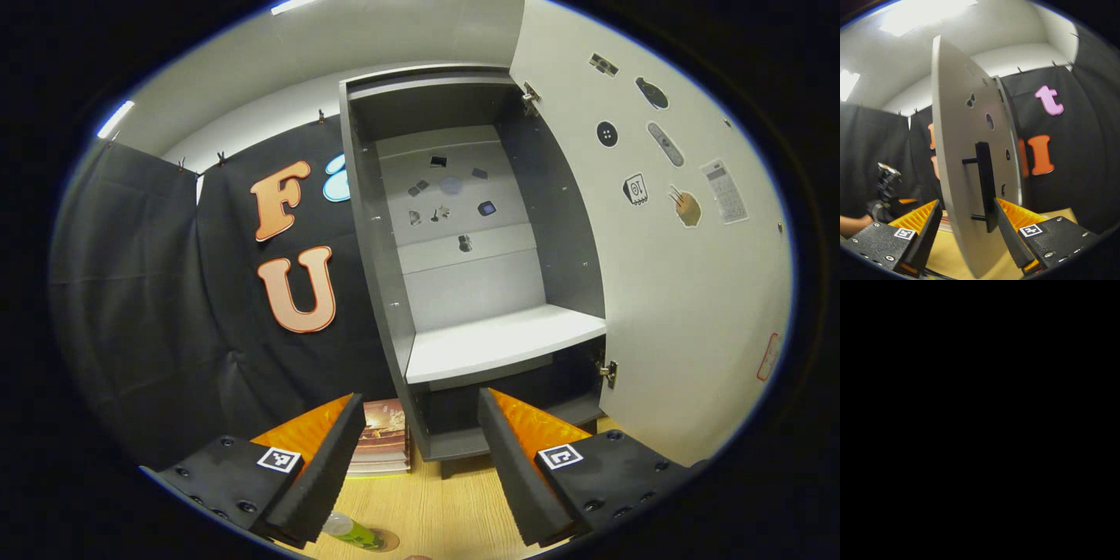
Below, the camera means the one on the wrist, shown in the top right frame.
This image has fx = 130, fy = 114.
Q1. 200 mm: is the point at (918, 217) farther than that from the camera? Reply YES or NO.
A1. NO

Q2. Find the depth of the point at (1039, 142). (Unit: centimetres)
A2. approx. 75.7 cm

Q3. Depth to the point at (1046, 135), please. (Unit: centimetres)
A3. approx. 74.3 cm

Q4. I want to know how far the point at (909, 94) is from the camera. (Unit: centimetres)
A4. approx. 168.3 cm

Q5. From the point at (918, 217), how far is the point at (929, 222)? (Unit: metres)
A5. approx. 0.014 m

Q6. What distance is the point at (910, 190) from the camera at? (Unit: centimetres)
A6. approx. 86.8 cm

